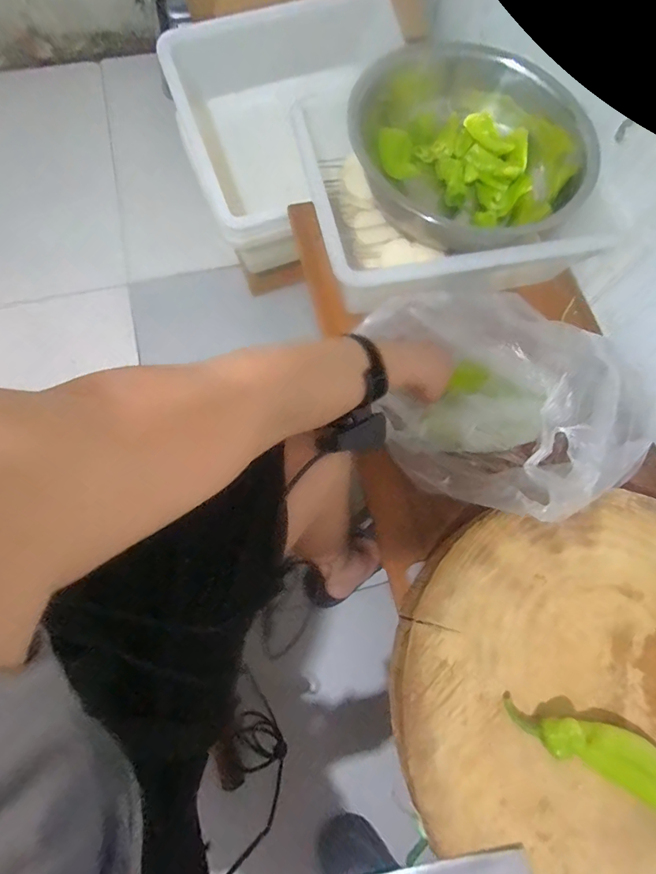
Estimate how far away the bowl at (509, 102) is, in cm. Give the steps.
Edges: (350, 142), (599, 142)
True span ≈ 33.0 cm
Span in the image = 599 − 350 = 249 px
Focal length ≈ 420 px
Distance = focal length × true span ÷ span in the image = 420 × 33.0 ÷ 249 = 55.7 cm
